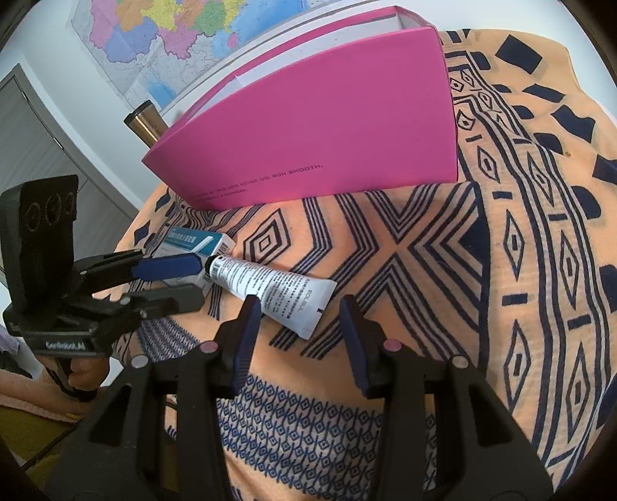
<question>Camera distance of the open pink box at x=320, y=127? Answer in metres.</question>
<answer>Roughly 0.133 m.</answer>
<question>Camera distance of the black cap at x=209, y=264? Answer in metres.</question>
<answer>Roughly 0.180 m.</answer>
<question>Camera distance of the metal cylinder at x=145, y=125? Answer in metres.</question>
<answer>Roughly 0.417 m.</answer>
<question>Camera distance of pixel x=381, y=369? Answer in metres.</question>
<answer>Roughly 0.069 m.</answer>
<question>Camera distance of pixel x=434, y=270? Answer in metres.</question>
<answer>Roughly 0.111 m.</answer>
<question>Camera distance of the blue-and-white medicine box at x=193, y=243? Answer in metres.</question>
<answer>Roughly 0.213 m.</answer>
